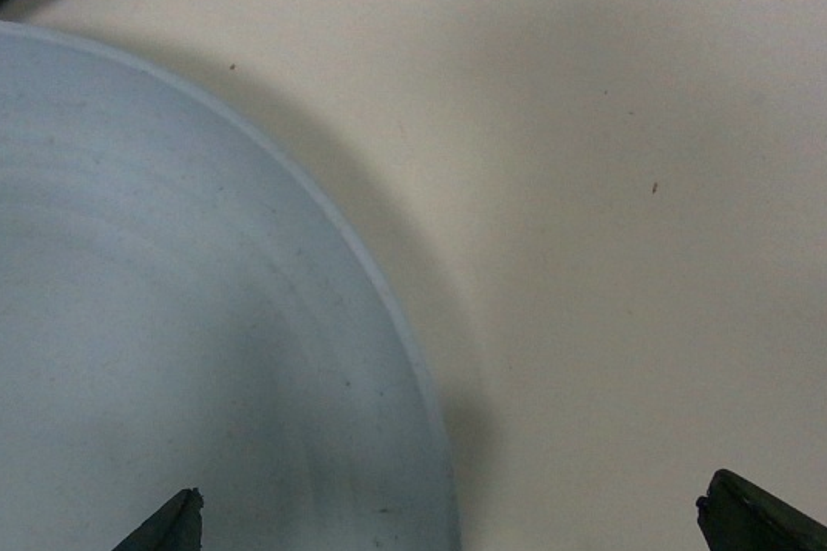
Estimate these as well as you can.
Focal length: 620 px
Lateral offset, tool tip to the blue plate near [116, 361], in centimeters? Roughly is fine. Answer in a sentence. Lining my fingers up with the blue plate near [116, 361] takes a sideways move of 7 centimeters to the left.
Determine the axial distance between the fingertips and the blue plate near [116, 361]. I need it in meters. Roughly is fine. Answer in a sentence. The gripper's remaining advance to be level with the blue plate near [116, 361] is 0.05 meters.
